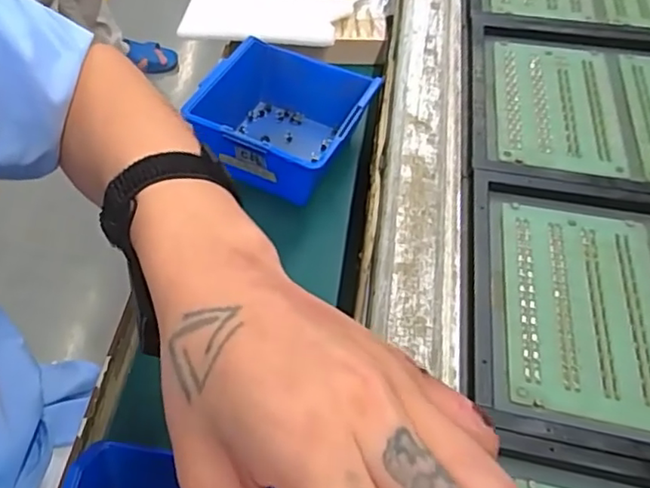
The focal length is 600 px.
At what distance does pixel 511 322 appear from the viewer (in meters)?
0.378

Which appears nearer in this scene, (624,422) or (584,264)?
(624,422)

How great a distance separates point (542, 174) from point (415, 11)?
0.631 feet

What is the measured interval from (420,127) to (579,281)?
145 mm

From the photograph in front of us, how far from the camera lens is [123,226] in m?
0.269

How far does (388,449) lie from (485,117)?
342 mm

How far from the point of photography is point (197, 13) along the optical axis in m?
0.547

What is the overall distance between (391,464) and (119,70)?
0.864 ft

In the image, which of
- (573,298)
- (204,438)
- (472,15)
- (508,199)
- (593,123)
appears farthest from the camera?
(472,15)

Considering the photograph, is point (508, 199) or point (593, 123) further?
point (593, 123)

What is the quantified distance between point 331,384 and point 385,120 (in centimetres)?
32.1

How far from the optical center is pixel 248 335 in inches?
7.85

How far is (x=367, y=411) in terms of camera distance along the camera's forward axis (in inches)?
7.09

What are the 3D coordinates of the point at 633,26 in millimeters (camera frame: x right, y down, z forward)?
(250, -183, 552)

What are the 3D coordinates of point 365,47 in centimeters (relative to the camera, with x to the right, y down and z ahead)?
(3.3, -18.5, 57.5)

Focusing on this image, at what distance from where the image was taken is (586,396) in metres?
0.355

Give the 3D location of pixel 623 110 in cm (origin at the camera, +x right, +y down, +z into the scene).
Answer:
(21.6, -10.1, 49.5)

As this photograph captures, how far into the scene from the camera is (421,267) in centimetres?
37.9

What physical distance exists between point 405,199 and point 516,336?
0.106 m

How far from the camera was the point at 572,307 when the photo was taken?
1.268 ft

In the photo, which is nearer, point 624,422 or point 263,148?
point 624,422

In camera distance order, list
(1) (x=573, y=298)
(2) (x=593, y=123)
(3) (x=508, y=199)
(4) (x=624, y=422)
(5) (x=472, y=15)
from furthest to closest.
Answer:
(5) (x=472, y=15) > (2) (x=593, y=123) > (3) (x=508, y=199) > (1) (x=573, y=298) > (4) (x=624, y=422)

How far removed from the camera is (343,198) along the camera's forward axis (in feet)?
1.712
